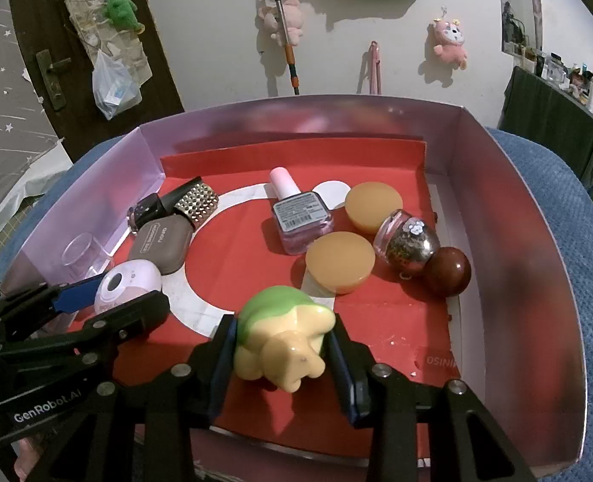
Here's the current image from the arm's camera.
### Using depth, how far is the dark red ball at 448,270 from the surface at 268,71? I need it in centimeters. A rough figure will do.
Approximately 134 cm.

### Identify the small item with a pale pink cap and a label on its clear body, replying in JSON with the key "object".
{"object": "nail polish bottle"}

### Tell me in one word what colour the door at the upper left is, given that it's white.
Brown

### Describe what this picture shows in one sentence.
A black robotic gripper holds a small green and cream toy figure over a purple-sided box with a red bottom containing assorted small items, with a door and hanging plush toys in the background.

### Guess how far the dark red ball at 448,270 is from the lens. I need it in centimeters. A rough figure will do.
Estimated at 12 cm.

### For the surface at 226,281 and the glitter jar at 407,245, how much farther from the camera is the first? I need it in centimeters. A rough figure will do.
The gap is 3 cm.

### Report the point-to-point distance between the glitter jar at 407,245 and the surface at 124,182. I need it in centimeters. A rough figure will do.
Estimated: 26 cm.

